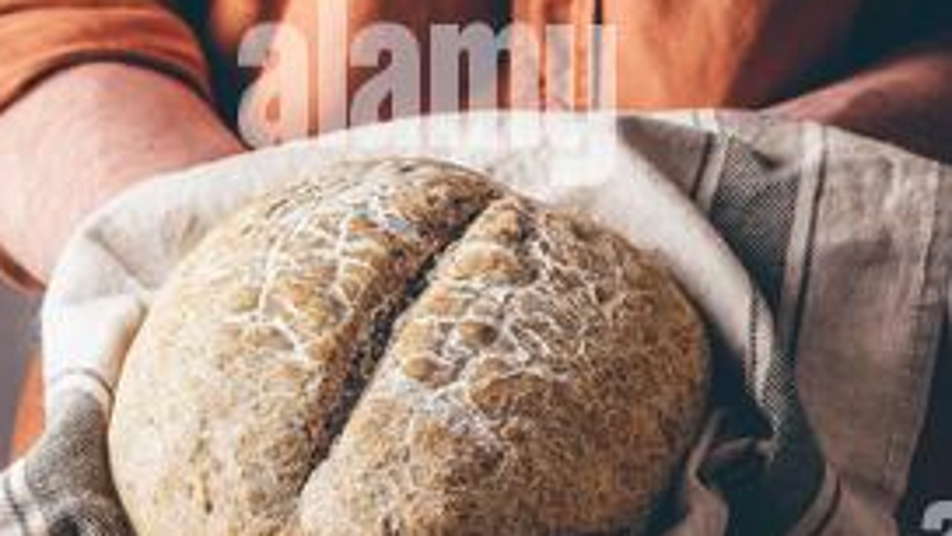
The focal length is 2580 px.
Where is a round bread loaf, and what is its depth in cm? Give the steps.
Location: (404, 411)
Endpoints: (110, 453), (705, 362)
Size in the image = sqrt((705 - 110)^2 + (453 - 362)^2) = 602 px
Physical size ≈ 20.5 cm
Depth = focal length * physical size / size in the image = 2580 * 20.5 / 602 = 87.9 cm
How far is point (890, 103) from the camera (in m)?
1.113
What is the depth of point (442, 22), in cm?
118.0
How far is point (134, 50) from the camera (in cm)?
114.6
